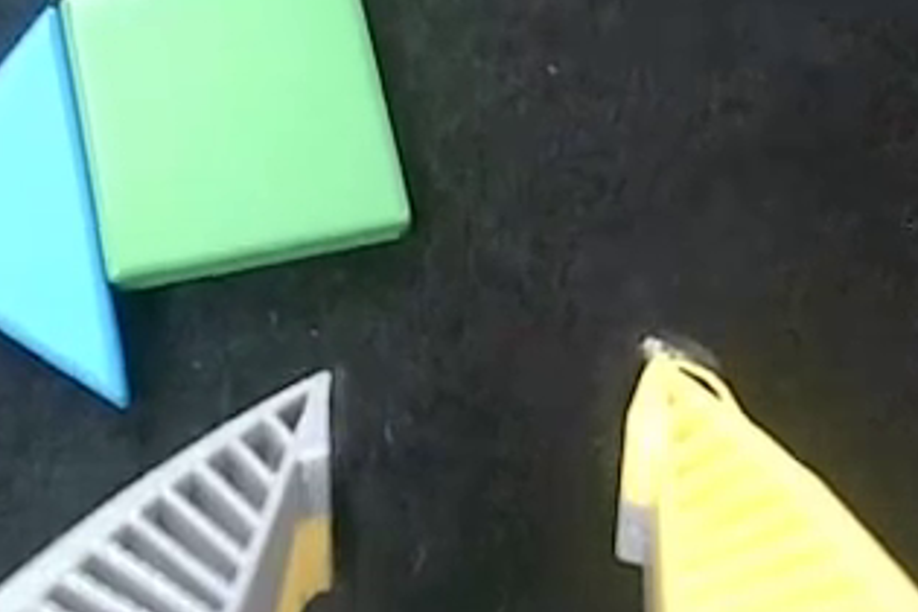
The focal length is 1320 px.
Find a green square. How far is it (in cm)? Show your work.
Pixel: (243, 153)
Edge pixels: (84, 144), (380, 93)
Span in pixels = √((380 − 84)² + (144 − 93)²) = 300 px
Physical span ≈ 3.4 cm
Depth = focal length × physical span ÷ span in pixels = 1320 × 3.4 ÷ 300 = 15.0 cm
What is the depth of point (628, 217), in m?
0.165
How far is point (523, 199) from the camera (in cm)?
16.4
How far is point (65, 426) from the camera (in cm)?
15.1
